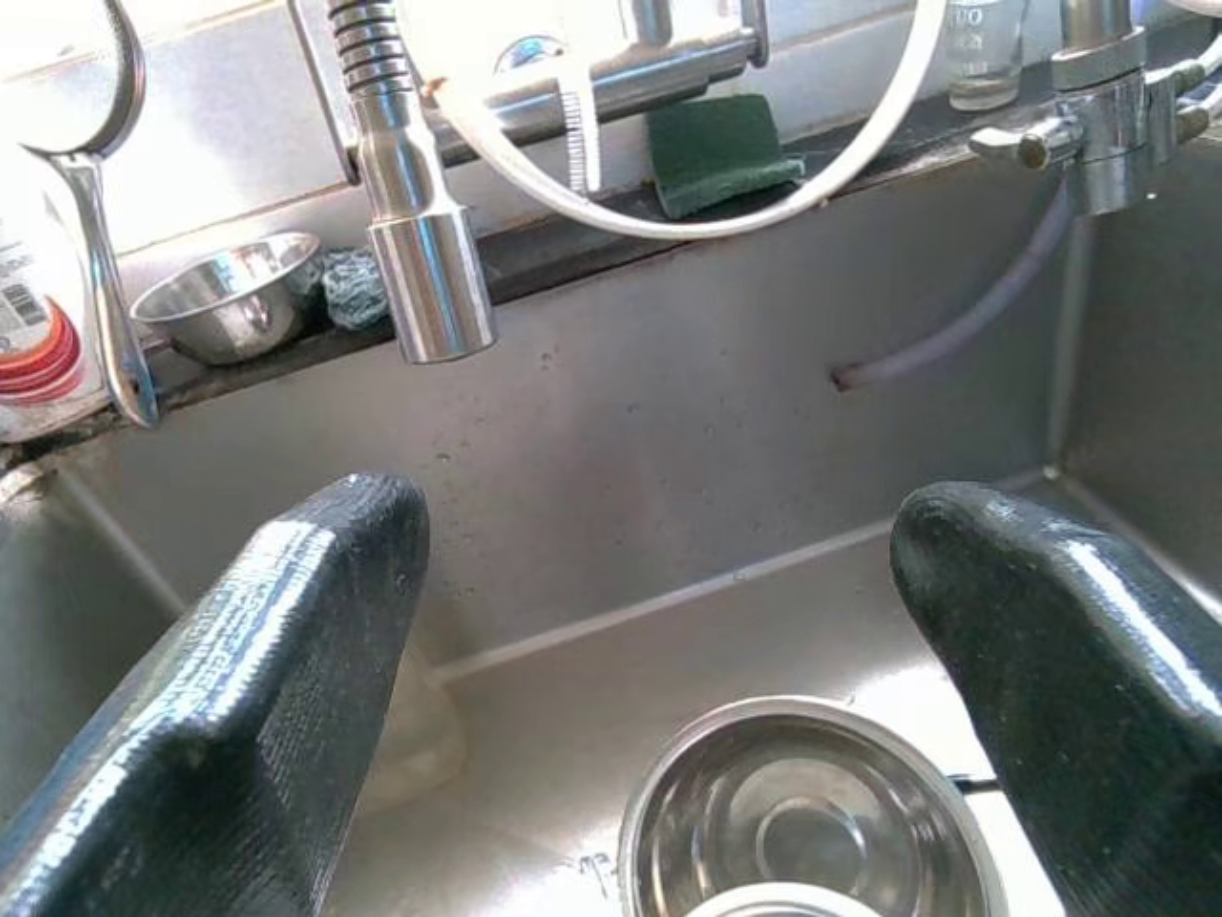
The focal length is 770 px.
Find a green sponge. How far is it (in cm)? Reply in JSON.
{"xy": [720, 151], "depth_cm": 35.9}
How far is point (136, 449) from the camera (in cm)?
33.6
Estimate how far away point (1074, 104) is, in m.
0.231
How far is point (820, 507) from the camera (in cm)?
44.0
